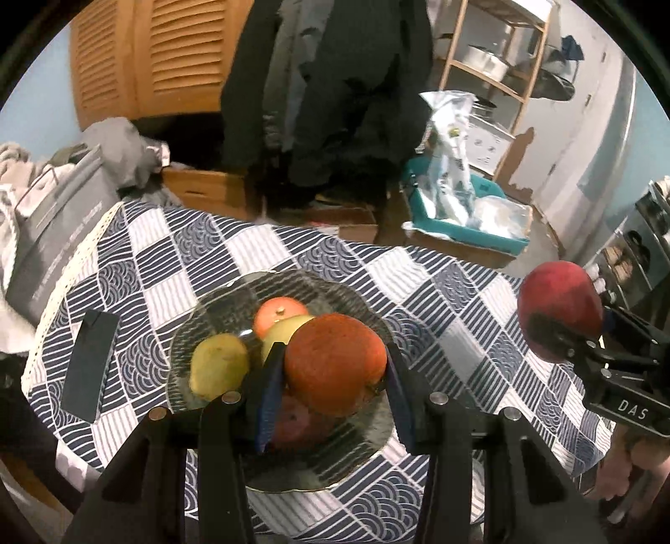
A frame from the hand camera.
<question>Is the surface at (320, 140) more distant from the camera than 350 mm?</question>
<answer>Yes.</answer>
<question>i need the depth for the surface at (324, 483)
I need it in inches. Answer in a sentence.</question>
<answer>From where the picture was taken, the surface at (324, 483) is about 7.9 in away.</answer>
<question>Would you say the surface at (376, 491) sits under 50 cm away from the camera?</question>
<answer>Yes.</answer>
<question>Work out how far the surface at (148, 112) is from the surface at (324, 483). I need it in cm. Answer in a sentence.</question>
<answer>The straight-line distance between the surface at (148, 112) and the surface at (324, 483) is 94.5 cm.</answer>
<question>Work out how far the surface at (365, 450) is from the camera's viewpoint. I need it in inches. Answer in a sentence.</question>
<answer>From the viewpoint of this photo, the surface at (365, 450) is 9.1 in away.</answer>
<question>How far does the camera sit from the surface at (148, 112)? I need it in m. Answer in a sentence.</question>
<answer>Measured from the camera, the surface at (148, 112) is 0.489 m away.</answer>
